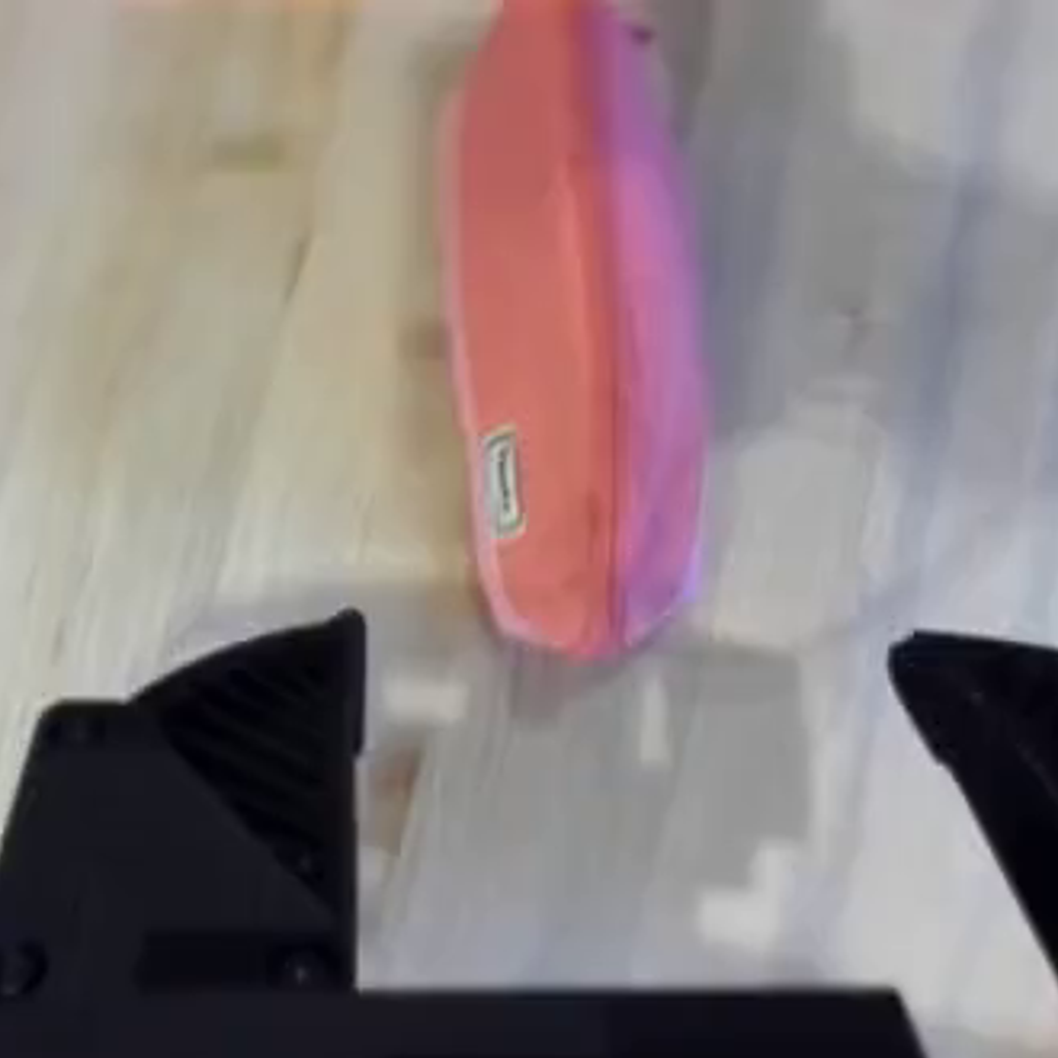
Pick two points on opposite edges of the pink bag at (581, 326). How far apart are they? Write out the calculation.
Physical size ~ 8.2 cm
Opposite edges: (457, 336), (697, 317)
Size in the image = sqrt((697 - 457)**2 + (336 - 317)**2) = 241 px
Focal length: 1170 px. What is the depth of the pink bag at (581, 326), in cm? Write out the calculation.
Distance from the camera = focal length * physical size / size in the image = 1170 * 8.2 / 241 = 39.8 cm
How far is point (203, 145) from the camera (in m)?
0.470
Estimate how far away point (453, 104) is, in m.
0.442
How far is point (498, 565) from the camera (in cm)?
40.5
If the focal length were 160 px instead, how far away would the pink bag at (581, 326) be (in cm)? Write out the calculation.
Distance from the camera = focal length * physical size / size in the image = 160 * 8.2 / 241 = 5.4 cm
